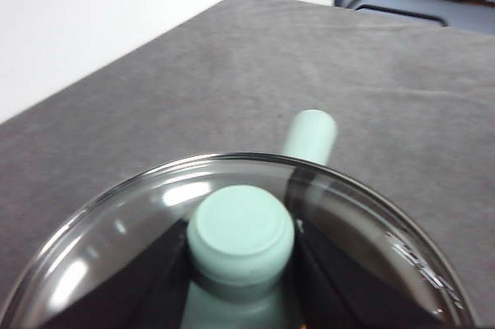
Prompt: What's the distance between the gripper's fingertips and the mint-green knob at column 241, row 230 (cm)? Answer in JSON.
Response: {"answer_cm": 1.8}

